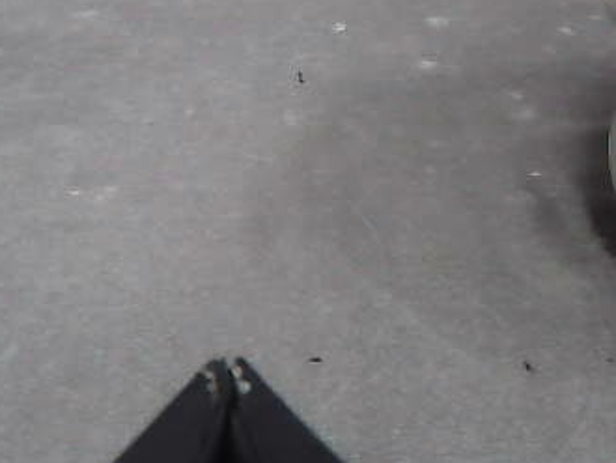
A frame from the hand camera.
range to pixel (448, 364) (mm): 309
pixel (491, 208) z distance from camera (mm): 392
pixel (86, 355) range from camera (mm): 313
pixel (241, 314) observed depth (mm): 333
